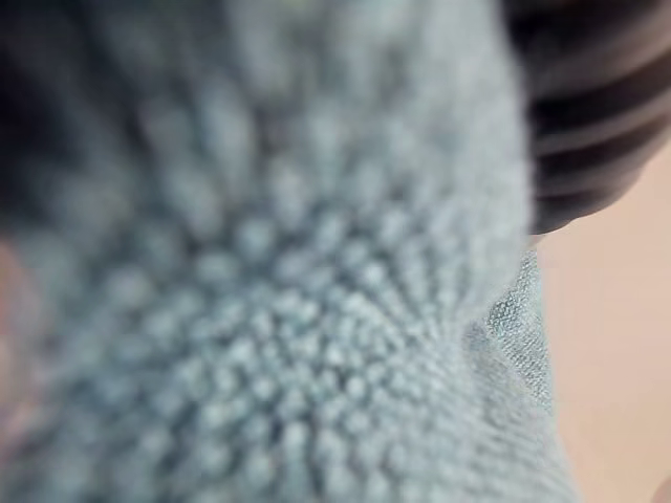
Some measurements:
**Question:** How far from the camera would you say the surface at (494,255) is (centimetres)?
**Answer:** 8.5 centimetres.

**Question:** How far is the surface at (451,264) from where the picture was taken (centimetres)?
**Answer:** 7.7 centimetres.

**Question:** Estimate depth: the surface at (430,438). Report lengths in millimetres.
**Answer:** 68 millimetres.

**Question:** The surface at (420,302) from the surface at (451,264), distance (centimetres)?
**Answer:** 1.2 centimetres.

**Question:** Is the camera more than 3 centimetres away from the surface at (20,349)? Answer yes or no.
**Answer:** Yes.

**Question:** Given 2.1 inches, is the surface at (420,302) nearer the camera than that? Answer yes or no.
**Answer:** No.

